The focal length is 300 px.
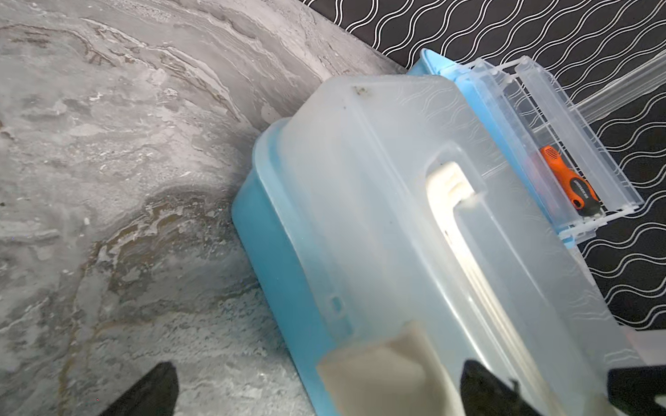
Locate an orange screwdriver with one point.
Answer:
[568, 183]

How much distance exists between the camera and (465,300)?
128 mm

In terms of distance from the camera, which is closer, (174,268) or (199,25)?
(174,268)

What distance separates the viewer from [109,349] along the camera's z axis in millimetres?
151

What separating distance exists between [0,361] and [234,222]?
118mm

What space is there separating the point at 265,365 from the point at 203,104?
18.5 centimetres

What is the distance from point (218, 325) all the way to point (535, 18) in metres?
0.619

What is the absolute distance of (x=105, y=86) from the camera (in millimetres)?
195

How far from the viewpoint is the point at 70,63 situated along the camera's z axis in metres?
0.187

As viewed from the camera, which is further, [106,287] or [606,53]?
[606,53]

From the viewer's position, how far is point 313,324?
0.169m

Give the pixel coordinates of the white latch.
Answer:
(381, 384)

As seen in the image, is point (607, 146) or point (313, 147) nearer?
point (313, 147)

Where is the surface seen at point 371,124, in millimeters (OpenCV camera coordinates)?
(17, -36, 133)

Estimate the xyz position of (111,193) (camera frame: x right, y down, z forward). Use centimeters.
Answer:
(-13.3, -0.8, 17.4)

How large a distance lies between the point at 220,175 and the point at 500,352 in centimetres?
19.2

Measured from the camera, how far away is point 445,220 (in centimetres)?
14.0

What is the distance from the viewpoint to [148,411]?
0.077 metres

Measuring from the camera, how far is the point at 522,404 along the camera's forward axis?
7.7 cm
